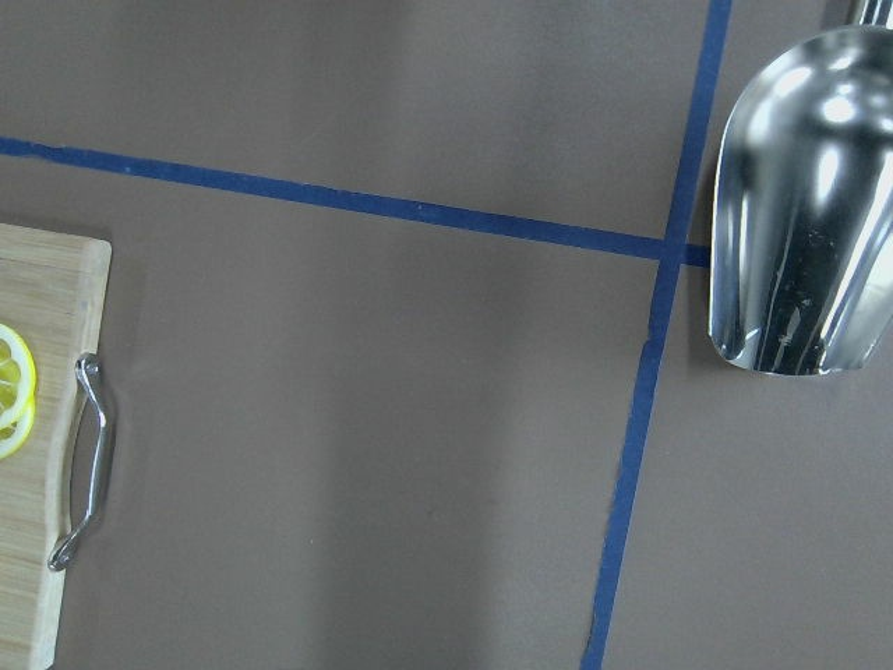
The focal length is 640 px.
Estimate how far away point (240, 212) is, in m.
0.341
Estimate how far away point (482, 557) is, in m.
0.328
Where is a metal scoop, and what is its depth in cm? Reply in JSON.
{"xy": [801, 271], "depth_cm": 28.6}
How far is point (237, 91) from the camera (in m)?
0.339
